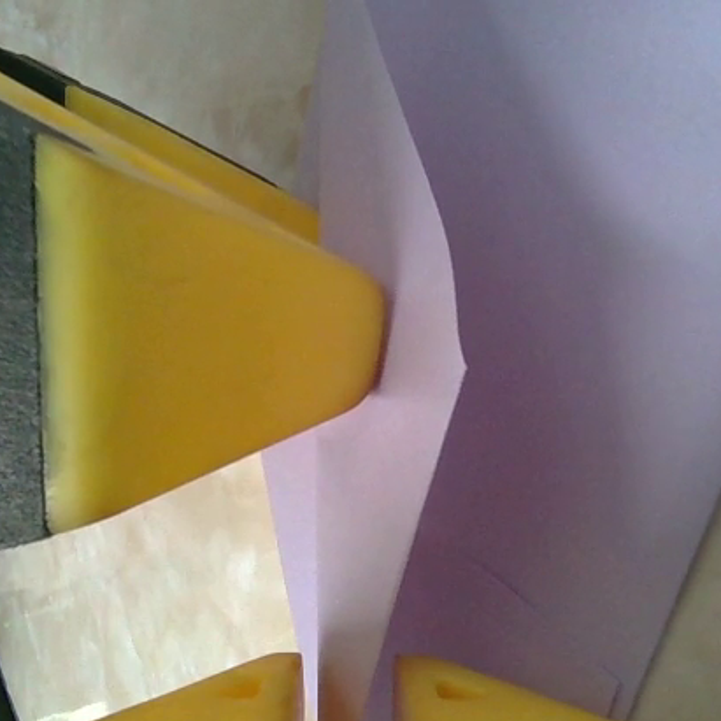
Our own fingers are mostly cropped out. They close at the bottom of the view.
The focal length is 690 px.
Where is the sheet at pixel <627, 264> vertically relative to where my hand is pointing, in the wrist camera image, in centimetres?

That's 5.4 centimetres up, gripper frame.

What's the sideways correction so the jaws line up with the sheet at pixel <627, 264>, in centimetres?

Estimate: 3.3 centimetres right.

